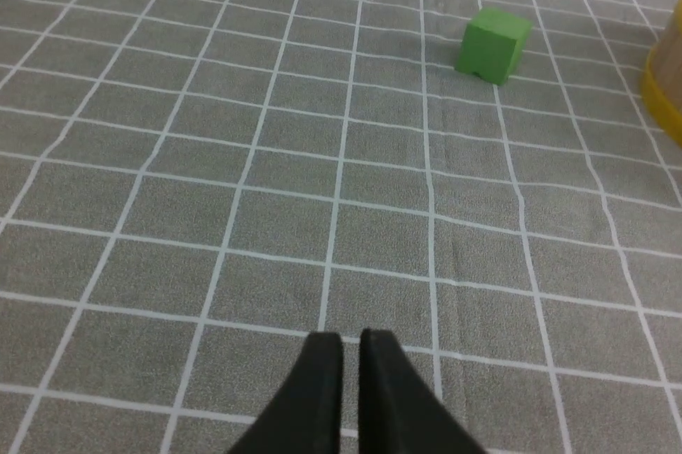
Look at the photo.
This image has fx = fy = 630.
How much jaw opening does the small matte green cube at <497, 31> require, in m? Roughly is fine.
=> Around 0.04 meters
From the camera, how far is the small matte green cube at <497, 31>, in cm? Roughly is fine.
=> Around 41 centimeters
